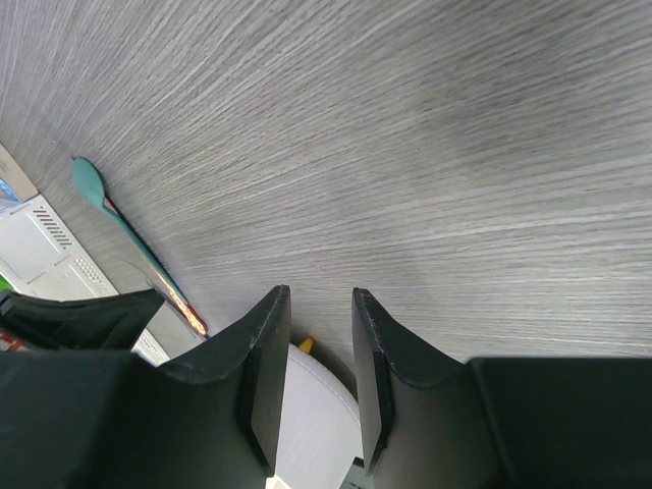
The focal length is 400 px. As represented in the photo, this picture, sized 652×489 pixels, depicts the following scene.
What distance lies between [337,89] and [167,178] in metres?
0.17

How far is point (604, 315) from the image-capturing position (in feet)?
0.53

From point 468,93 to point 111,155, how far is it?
284 mm

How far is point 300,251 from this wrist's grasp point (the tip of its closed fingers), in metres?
0.10

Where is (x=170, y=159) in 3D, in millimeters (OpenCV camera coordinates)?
(-107, -58, 270)

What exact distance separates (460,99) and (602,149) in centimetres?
4.7

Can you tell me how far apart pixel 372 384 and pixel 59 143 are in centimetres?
39.3

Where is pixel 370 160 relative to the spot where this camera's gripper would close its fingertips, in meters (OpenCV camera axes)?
(0.022, -0.055, 0.028)

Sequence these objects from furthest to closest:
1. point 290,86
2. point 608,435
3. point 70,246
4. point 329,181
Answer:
point 70,246, point 329,181, point 290,86, point 608,435

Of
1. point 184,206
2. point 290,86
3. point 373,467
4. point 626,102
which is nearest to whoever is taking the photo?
point 373,467

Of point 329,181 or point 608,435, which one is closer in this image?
point 608,435

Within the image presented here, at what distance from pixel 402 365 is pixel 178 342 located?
0.55 meters

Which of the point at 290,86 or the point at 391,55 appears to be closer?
the point at 391,55

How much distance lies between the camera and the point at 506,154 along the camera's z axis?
142 mm

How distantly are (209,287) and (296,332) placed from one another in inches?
4.07

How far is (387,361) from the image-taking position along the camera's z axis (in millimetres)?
77

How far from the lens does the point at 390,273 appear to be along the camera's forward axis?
21.8 cm

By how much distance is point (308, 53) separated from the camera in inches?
6.31

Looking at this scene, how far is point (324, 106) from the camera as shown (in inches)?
6.79

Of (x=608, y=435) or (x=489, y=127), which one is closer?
(x=608, y=435)

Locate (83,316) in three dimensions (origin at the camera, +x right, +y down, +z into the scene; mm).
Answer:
(-201, 59, 326)

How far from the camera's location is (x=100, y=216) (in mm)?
418

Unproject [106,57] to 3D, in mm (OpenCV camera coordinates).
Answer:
(-133, -112, 238)

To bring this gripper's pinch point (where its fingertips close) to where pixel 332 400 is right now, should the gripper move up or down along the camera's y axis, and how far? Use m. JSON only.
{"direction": "down", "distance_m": 0.099}

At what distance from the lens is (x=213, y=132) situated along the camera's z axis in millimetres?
226

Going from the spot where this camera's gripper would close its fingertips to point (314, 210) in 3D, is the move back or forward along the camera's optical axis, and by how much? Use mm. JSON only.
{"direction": "forward", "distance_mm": 71}

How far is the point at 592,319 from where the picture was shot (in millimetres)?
166
